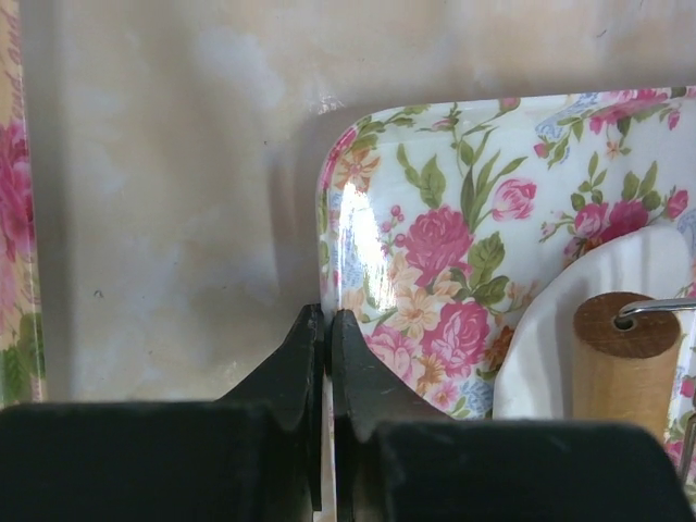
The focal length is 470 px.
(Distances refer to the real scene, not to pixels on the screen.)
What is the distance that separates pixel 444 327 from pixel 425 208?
0.05 meters

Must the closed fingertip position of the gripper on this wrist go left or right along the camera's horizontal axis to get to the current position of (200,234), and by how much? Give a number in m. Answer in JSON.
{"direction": "left", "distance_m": 0.035}

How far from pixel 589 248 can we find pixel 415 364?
86mm

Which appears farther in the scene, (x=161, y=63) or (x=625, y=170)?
(x=625, y=170)

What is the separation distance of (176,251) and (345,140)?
0.06 meters

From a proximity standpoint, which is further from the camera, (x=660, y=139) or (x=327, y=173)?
(x=660, y=139)

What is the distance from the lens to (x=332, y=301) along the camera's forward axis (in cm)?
14.3

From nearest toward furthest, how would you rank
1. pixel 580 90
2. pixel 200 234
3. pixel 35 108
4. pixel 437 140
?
pixel 35 108 → pixel 200 234 → pixel 437 140 → pixel 580 90

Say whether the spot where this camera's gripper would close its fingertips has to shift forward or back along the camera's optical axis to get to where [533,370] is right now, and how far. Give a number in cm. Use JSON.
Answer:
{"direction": "forward", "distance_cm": 3.6}

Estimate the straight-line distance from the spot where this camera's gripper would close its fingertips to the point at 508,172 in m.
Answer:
0.08

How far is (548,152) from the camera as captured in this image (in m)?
0.17

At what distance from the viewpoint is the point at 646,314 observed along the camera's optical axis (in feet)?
0.55

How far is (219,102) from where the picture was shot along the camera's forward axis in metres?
0.12

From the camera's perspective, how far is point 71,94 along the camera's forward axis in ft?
0.36

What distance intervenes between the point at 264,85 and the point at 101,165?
4.8cm

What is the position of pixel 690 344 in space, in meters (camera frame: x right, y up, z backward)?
(0.161, -0.039, -0.227)

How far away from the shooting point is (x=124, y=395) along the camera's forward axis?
135 mm

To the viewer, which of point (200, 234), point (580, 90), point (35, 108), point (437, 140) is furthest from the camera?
point (580, 90)

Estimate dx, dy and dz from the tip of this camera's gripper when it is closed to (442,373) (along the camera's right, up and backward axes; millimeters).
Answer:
(42, -23, -29)

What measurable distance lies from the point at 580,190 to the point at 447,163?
0.06m

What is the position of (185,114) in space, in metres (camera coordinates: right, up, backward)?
(-0.043, 0.038, -0.121)

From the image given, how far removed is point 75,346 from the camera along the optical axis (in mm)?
125

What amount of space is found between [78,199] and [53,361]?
0.05 meters

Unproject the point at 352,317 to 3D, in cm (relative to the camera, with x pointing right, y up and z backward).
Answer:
(0.1, -1.6, -13.2)

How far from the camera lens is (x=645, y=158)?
0.622 ft

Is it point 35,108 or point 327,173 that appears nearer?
point 35,108

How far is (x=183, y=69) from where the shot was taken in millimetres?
118
